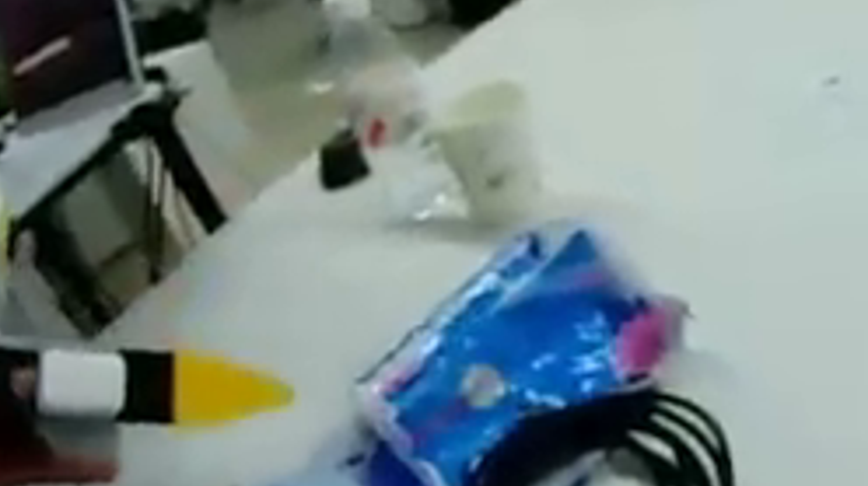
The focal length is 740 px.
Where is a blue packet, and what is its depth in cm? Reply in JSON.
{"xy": [547, 330], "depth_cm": 34.8}
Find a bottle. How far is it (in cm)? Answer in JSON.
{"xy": [376, 78], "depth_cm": 49.7}
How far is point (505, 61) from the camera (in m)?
0.817
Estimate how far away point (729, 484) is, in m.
0.256
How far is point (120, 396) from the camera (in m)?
0.235
